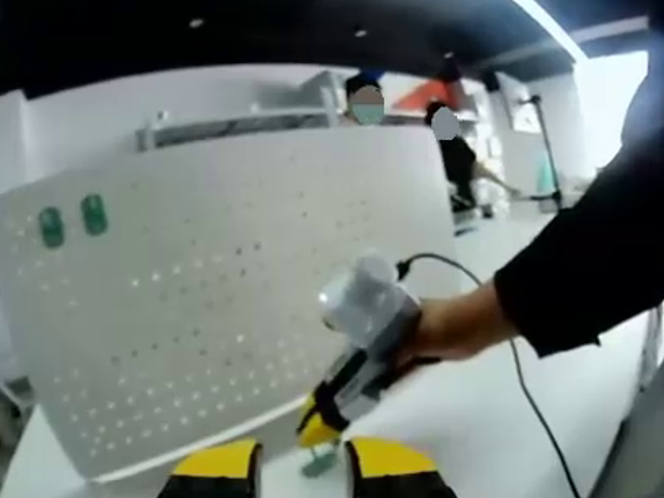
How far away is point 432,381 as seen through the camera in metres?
0.44

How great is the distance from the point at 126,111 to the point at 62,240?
8.759 feet

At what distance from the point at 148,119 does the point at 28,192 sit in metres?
2.10

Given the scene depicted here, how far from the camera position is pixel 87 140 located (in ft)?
6.97

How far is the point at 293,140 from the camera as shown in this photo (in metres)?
0.45

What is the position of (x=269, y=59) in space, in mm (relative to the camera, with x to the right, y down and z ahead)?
(-552, -1829, 2929)

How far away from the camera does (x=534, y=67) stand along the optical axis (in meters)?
4.04

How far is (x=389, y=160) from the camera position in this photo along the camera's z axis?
0.55m

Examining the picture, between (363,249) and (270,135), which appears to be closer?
(270,135)

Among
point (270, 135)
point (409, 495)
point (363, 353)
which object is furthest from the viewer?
point (270, 135)

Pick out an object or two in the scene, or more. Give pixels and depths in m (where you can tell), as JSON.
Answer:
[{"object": "pegboard", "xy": [212, 305], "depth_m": 0.386}, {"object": "table", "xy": [489, 419], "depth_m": 0.332}, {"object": "black cable", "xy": [552, 438]}, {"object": "dark sleeve", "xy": [619, 256]}]

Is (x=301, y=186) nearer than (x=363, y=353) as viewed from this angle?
No

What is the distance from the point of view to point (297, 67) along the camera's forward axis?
10.385 feet

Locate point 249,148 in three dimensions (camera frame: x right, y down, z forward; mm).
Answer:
(-100, -127, 413)

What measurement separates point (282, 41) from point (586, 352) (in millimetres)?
3218

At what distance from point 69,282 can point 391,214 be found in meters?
0.46

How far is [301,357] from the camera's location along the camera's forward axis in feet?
1.49

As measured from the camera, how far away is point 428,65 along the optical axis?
12.601ft
